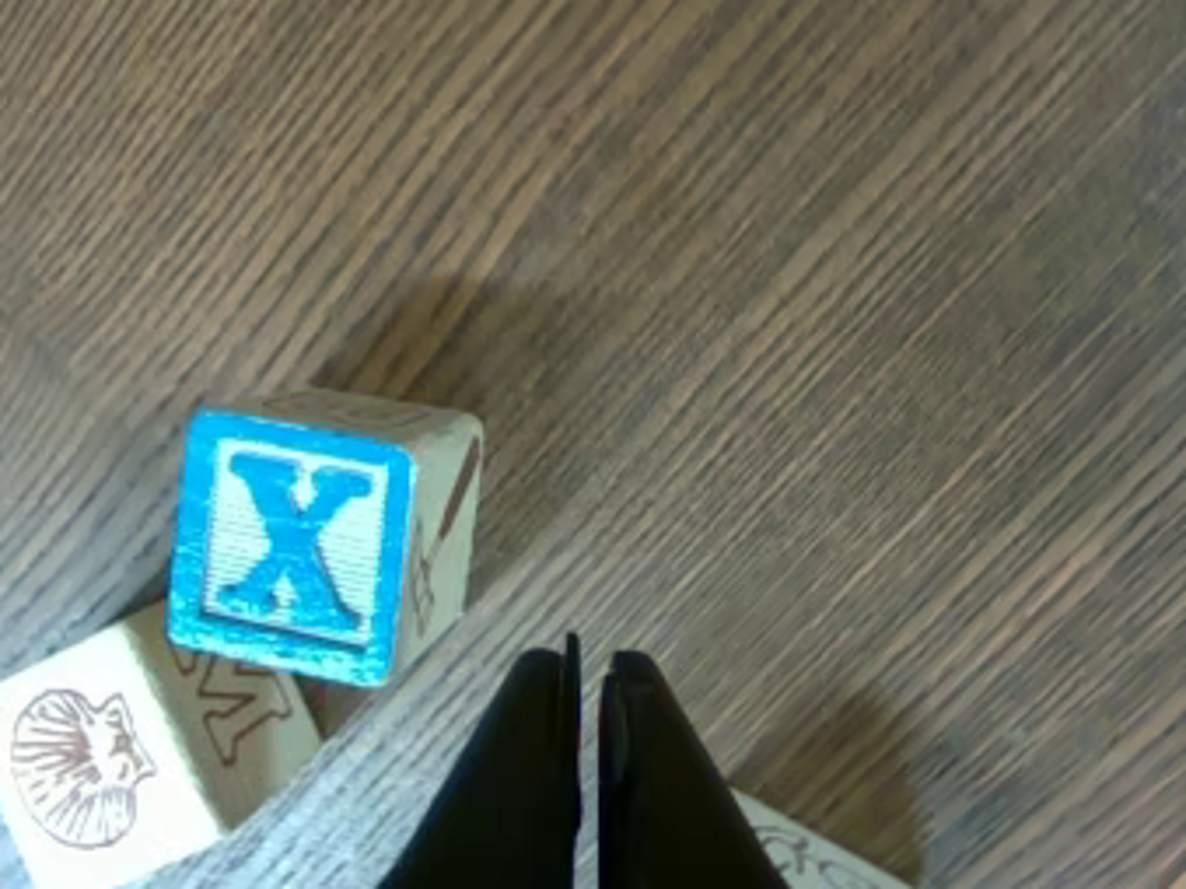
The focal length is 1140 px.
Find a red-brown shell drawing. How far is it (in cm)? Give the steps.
Position in the image: (82, 761)
Edge pixels: (69, 845), (90, 700)
Apparent size = sqrt((90 - 69)^2 + (845 - 700)^2) = 147 px
True size: about 1.9 cm
Depth = focal length * true size / apparent size = 1140 * 1.9 / 147 = 14.7 cm
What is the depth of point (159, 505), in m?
0.173
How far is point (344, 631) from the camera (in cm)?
13.5
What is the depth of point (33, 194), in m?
0.177
